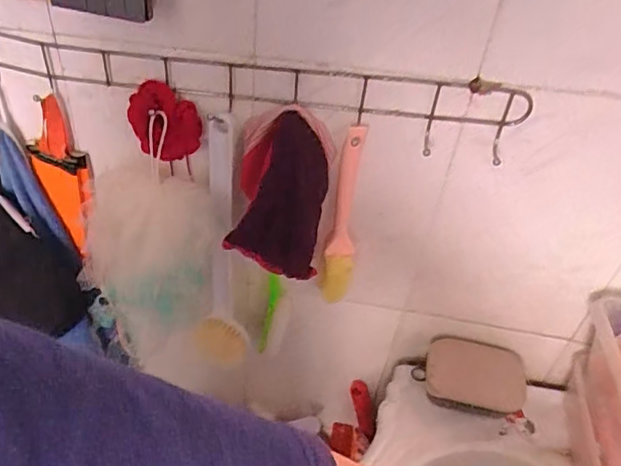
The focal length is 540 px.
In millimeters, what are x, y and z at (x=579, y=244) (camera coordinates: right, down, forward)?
(276, 13, 595)

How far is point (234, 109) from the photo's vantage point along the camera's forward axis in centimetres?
51.5

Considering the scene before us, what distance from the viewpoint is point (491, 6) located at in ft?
1.497

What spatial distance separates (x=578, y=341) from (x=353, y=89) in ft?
1.341

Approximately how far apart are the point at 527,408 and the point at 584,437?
69 millimetres

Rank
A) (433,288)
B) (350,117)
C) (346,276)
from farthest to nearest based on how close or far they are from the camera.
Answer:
(433,288)
(346,276)
(350,117)

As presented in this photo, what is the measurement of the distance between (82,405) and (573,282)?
0.582 meters

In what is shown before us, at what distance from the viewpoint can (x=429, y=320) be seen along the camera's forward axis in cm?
67.6

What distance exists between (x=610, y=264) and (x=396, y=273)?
216 mm

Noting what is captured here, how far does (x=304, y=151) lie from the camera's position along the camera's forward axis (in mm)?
512

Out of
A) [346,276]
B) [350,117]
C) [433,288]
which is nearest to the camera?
[350,117]

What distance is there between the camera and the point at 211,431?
7.90 inches

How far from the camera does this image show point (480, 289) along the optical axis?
645 mm

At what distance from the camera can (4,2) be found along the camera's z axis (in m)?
0.472

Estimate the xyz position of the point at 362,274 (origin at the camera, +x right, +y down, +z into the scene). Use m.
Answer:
(0.059, 0.049, 0.639)

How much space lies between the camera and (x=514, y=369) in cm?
65.6

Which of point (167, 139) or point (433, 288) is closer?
point (167, 139)

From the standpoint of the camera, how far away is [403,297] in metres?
0.658

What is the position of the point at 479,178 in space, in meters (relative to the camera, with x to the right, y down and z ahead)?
(0.160, -0.051, 0.546)

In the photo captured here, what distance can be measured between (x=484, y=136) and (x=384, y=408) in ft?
1.111

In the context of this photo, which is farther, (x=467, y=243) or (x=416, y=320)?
(x=416, y=320)

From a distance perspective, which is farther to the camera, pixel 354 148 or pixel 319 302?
pixel 319 302

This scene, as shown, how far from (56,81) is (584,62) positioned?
465 mm
